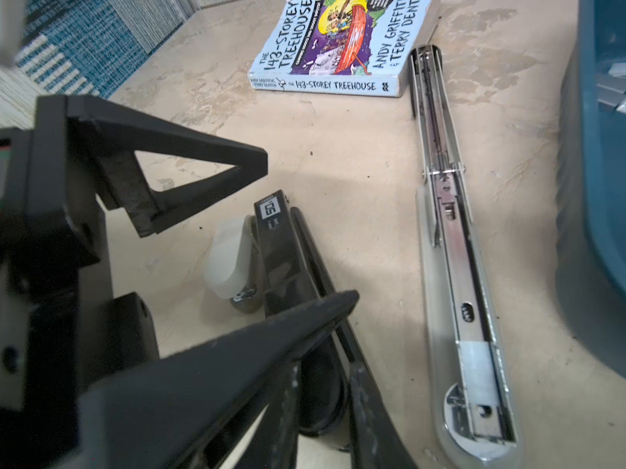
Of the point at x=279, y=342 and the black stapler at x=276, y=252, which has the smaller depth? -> the point at x=279, y=342
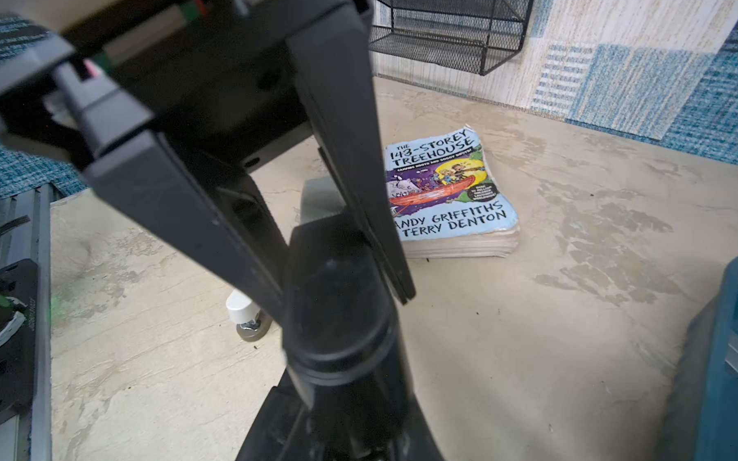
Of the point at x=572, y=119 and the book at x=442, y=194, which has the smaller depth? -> the book at x=442, y=194
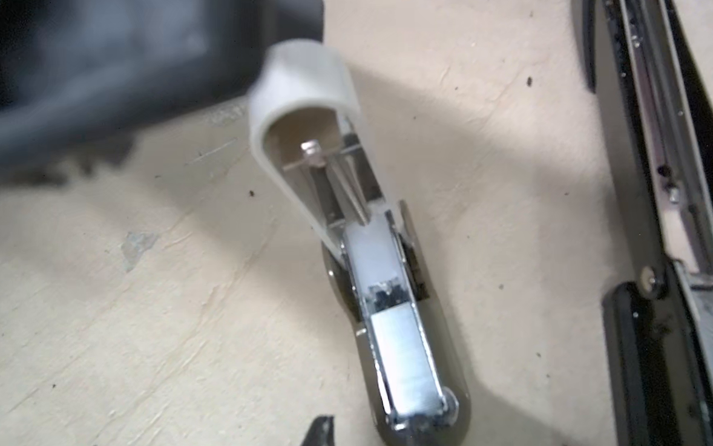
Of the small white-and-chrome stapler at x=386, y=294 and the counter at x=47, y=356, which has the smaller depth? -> the small white-and-chrome stapler
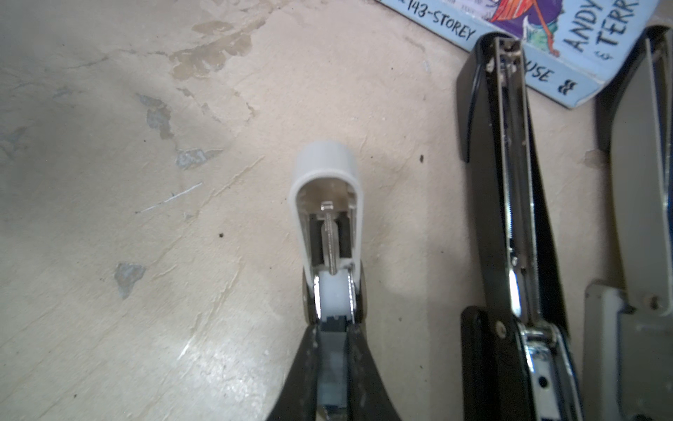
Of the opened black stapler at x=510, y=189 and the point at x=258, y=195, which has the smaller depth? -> the opened black stapler at x=510, y=189
